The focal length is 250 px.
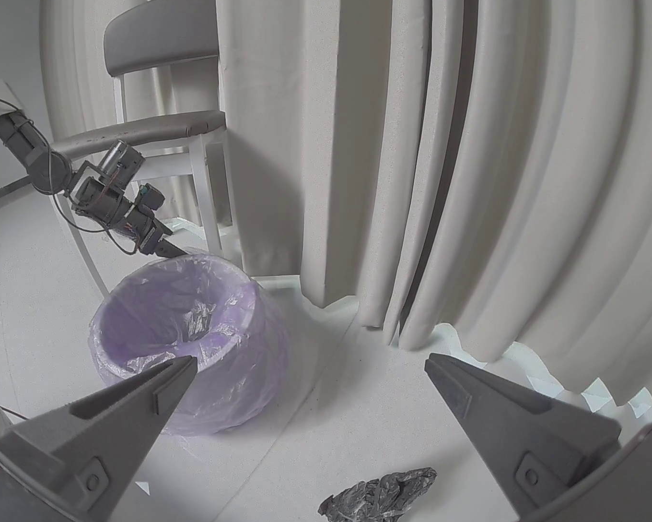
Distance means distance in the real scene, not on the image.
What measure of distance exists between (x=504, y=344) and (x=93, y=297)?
3.472 ft

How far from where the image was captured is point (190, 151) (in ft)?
1.176

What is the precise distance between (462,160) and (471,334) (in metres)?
0.368

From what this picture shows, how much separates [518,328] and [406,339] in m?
0.224

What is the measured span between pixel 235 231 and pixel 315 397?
42.8 cm

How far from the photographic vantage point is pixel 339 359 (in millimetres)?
518

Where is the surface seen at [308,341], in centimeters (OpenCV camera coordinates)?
(-3.8, 18.2, 55.0)

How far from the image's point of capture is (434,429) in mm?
399

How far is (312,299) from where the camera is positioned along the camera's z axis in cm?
59.8

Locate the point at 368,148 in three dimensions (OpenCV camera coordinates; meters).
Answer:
(0.078, -0.199, 0.414)

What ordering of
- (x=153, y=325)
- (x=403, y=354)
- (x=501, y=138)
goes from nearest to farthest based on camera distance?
(x=501, y=138), (x=153, y=325), (x=403, y=354)

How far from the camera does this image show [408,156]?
0.324m

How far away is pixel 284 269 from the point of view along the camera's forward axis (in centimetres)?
67.9

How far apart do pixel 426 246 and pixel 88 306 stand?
873mm

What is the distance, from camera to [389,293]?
0.479m

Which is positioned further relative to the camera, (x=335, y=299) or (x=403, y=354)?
(x=335, y=299)

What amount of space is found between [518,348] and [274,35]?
85.6cm

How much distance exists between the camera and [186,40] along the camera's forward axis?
1.489 feet

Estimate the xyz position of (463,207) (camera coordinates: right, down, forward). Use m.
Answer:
(0.190, -0.069, 0.311)

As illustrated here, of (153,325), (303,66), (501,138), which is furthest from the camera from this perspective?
(303,66)

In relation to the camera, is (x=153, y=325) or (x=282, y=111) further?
(x=282, y=111)

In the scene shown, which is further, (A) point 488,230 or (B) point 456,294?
(B) point 456,294

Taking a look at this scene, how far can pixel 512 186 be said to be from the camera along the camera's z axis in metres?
0.346
